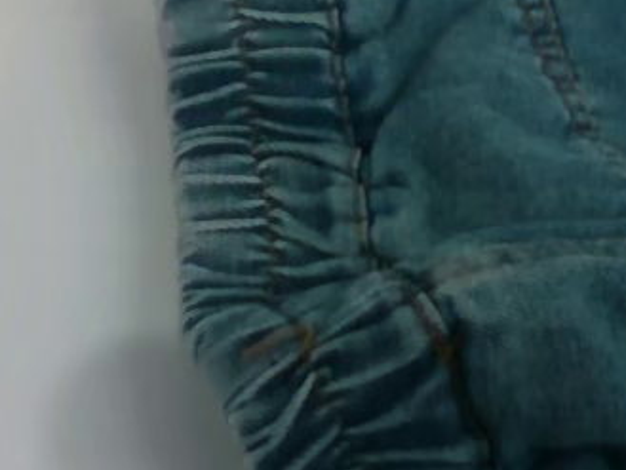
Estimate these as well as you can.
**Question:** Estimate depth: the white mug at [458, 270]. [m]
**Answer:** Not in the image.

